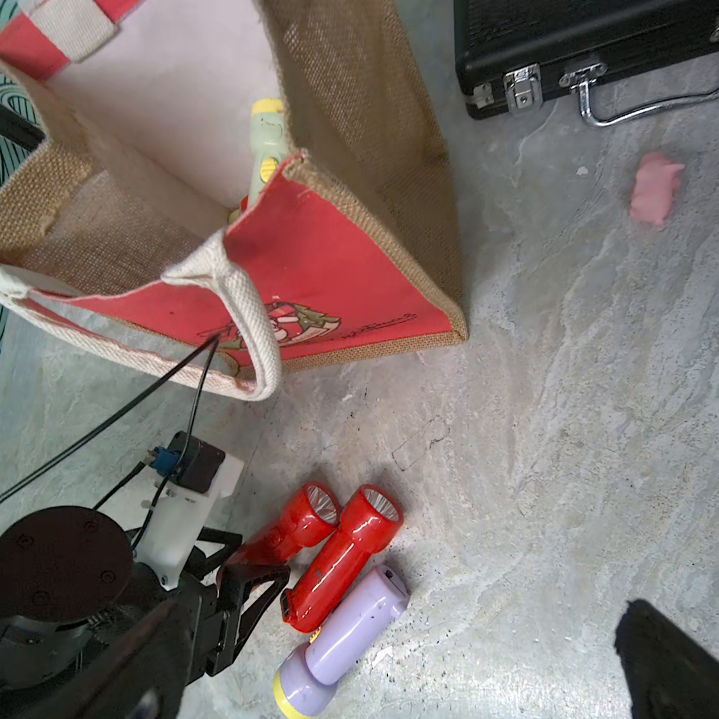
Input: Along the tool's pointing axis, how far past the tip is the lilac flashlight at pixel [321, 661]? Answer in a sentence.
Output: In the gripper's forward direction, the gap from the tips to the lilac flashlight at pixel [321, 661] measures 14.3 cm.
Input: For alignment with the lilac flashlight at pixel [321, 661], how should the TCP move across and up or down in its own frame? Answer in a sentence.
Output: Getting the TCP in line with the lilac flashlight at pixel [321, 661] takes 5.6 cm left and 23.9 cm down.
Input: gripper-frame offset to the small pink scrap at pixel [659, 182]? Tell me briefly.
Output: Shift 19.1 cm right, 6.7 cm up and 28.0 cm forward.
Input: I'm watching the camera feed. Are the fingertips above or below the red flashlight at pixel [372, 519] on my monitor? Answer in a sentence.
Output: In the picture, the fingertips are below the red flashlight at pixel [372, 519].
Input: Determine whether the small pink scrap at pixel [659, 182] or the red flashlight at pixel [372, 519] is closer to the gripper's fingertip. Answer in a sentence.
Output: Out of the small pink scrap at pixel [659, 182] and the red flashlight at pixel [372, 519], the TCP is closer to the red flashlight.
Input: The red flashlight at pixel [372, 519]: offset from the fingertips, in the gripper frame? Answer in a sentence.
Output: Move the gripper 1.7 cm left, 14.9 cm down and 19.0 cm forward.
